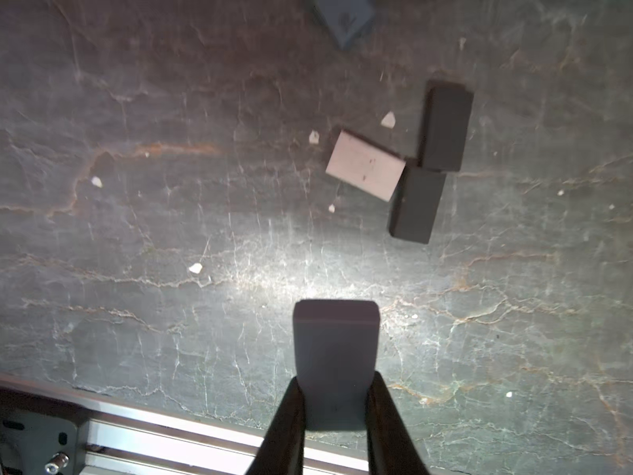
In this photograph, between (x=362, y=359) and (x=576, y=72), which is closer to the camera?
(x=362, y=359)

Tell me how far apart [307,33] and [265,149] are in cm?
6.8

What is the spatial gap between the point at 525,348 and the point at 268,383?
198mm

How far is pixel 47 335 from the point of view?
207mm

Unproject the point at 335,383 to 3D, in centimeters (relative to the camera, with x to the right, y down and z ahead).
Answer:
(0.6, 4.2, 8.2)

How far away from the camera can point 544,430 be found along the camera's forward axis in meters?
0.20

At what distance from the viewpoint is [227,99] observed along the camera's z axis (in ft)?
0.55

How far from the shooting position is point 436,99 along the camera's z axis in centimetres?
15.3

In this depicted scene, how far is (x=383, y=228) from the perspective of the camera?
180 millimetres

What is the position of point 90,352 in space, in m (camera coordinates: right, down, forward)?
(-0.165, 0.079, 0.209)

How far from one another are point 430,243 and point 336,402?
0.13 metres

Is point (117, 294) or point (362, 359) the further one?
point (117, 294)

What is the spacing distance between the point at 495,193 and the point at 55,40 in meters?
0.29

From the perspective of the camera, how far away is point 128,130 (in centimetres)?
17.6

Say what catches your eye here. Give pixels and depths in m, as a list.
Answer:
- grey eraser (336, 341): 0.078 m

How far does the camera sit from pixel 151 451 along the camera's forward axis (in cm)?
22.5

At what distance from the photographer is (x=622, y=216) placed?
0.555 ft

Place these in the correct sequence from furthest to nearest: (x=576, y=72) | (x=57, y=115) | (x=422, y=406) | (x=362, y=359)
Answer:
(x=422, y=406), (x=57, y=115), (x=576, y=72), (x=362, y=359)
